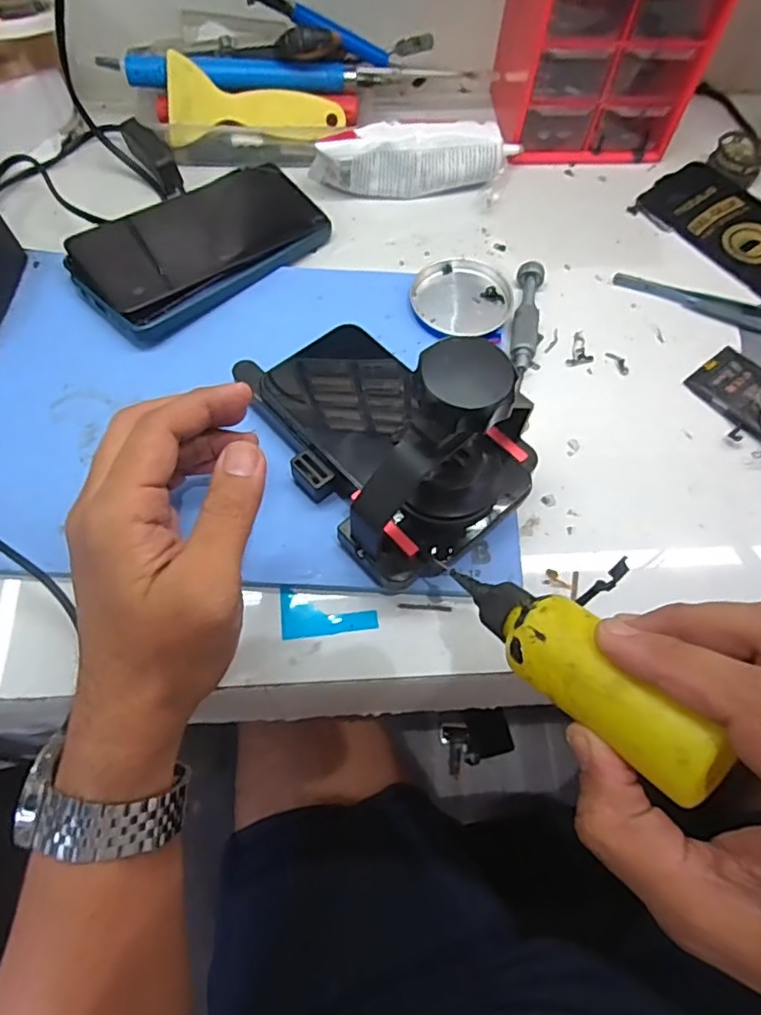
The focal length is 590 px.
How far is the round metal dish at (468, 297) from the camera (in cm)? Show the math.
Opposite edges: (409, 297), (513, 297)
Actual span ~ 6.7 cm
Apparent span = 513 - 409 = 104 px
Distance = focal length * actual span / apparent span = 590 * 6.7 / 104 = 38.0 cm
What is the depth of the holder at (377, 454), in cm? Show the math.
Opposite edges: (337, 327), (467, 551)
Actual span ~ 12.7 cm
Apparent span = sqrt((467 - 337)**2 + (551 - 327)**2) = 259 px
Distance = focal length * actual span / apparent span = 590 * 12.7 / 259 = 28.9 cm
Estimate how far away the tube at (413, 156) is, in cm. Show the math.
Opposite edges: (314, 152), (519, 152)
Actual span ~ 14.7 cm
Apparent span = 519 - 314 = 205 px
Distance = focal length * actual span / apparent span = 590 * 14.7 / 205 = 42.3 cm
